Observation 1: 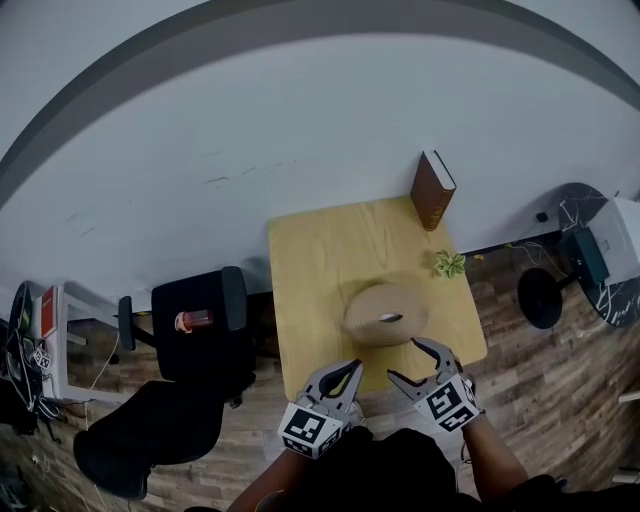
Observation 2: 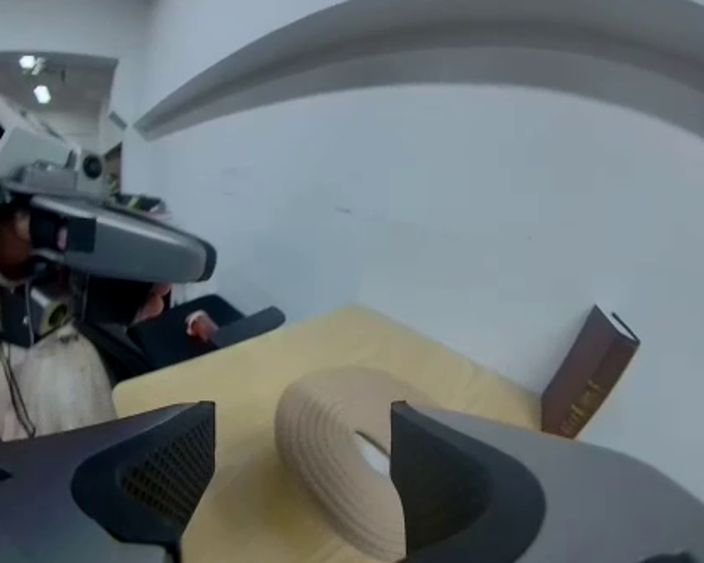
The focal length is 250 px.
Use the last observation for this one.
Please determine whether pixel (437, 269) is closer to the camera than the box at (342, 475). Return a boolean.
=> False
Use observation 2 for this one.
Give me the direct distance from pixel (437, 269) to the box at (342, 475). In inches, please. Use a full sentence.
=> The box at (342, 475) lies at a distance from pixel (437, 269) of about 19.2 inches.
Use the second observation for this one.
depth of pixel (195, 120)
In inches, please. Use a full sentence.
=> Pixel (195, 120) has a depth from the camera of 44.1 inches.
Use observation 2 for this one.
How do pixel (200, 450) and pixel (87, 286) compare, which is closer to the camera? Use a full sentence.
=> For pixel (200, 450) versus pixel (87, 286), closer to the camera is pixel (200, 450).
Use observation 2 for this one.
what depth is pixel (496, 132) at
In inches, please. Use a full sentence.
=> The z-distance from the camera to pixel (496, 132) is 18.3 inches.
